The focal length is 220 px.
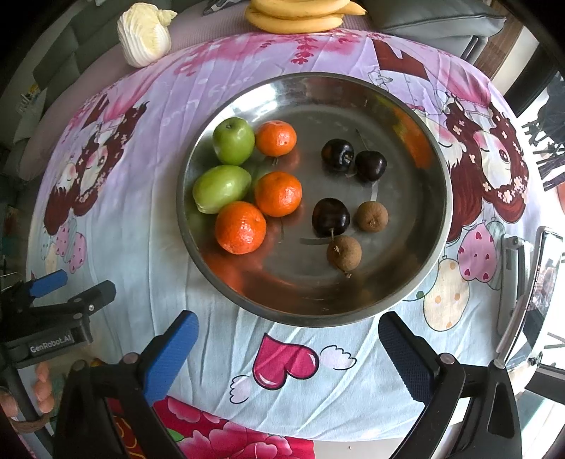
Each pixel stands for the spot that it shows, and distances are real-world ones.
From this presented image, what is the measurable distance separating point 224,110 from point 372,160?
0.14m

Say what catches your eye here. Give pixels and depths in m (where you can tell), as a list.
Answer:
- metal stand (529,283)
- steel bowl (416,283): 0.130 m
- pale cabbage (144,33)

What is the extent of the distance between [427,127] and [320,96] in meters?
0.11

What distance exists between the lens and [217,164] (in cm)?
19.1

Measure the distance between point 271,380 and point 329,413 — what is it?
0.201 feet

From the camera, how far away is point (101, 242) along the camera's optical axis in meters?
0.21

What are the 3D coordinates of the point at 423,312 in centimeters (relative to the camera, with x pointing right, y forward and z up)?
(11.5, 15.0, -5.5)

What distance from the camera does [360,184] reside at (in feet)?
0.58

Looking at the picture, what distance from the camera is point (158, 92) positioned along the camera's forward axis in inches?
9.30

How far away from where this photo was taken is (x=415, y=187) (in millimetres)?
165

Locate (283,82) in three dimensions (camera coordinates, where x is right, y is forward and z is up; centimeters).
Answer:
(-0.3, 17.3, 16.6)

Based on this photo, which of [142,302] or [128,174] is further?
[128,174]

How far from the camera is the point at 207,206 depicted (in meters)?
0.16

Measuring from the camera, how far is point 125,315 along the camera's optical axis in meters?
0.19

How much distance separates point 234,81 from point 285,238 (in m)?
0.22

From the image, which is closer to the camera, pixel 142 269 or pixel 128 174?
pixel 142 269

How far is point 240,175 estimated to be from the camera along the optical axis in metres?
0.17

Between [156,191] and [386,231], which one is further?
[156,191]
